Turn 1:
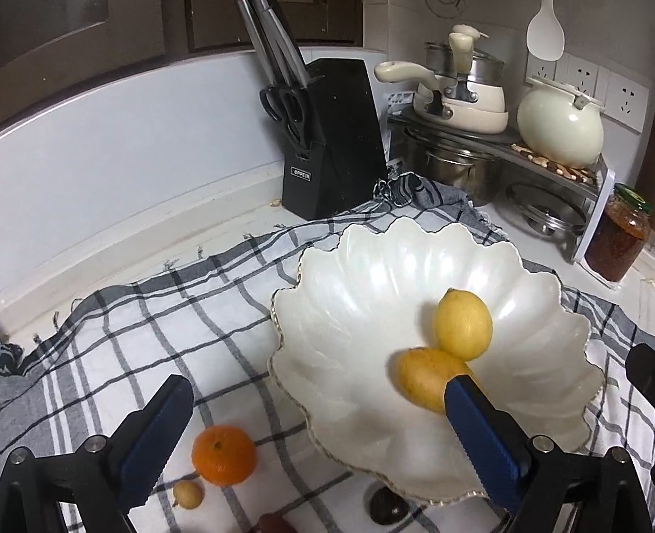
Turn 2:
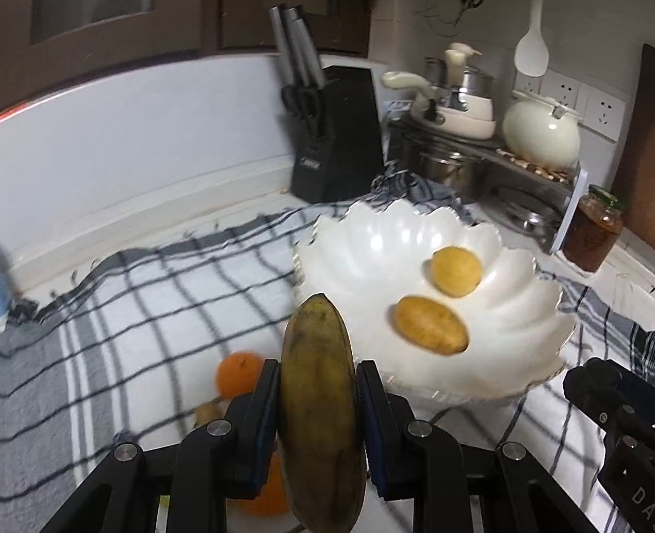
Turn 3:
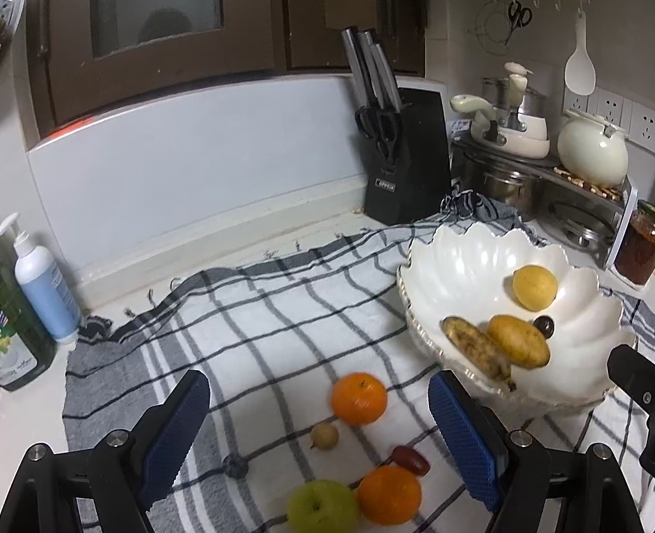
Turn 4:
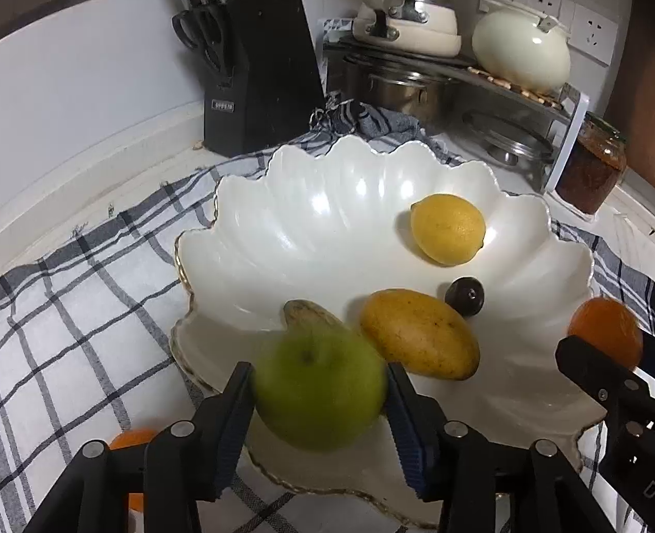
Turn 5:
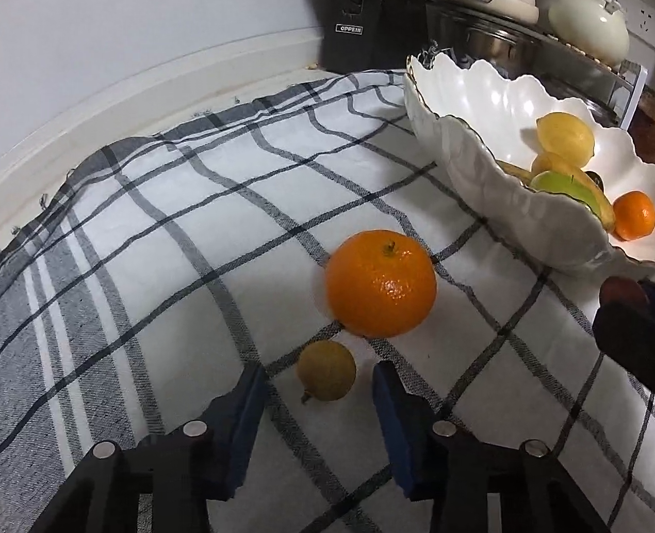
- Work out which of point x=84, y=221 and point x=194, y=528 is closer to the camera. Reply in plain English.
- Point x=194, y=528 is nearer.
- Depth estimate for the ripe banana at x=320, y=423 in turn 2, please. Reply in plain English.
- Looks like 90 mm.
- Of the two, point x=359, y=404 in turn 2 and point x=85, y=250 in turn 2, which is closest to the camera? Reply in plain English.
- I'd say point x=359, y=404 in turn 2.
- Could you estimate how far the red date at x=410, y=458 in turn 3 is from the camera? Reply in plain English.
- Maybe 205 mm.
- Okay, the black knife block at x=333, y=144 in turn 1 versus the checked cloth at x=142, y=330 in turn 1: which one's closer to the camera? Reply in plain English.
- It's the checked cloth.
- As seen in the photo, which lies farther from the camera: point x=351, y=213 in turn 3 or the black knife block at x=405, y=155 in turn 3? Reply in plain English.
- I'd go with point x=351, y=213 in turn 3.
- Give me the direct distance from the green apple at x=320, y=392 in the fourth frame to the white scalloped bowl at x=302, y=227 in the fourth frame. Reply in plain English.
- Best guess: 182 mm.
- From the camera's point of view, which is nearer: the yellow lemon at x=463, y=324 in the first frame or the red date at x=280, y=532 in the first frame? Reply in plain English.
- The red date is closest.
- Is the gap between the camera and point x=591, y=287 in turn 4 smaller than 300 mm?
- yes
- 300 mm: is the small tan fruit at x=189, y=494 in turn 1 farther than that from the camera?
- no
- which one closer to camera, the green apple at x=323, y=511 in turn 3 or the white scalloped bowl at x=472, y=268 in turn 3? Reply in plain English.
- Pretty sure it's the green apple.
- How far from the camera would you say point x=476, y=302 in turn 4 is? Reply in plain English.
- 205 mm.
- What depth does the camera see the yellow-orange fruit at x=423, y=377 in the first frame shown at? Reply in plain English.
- Maybe 222 mm.
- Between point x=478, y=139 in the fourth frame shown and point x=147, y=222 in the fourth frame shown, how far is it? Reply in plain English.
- Approximately 506 mm.
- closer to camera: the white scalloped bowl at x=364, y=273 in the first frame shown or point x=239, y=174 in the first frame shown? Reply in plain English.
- The white scalloped bowl at x=364, y=273 in the first frame shown is nearer.
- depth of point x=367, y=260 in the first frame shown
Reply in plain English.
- Around 328 mm.
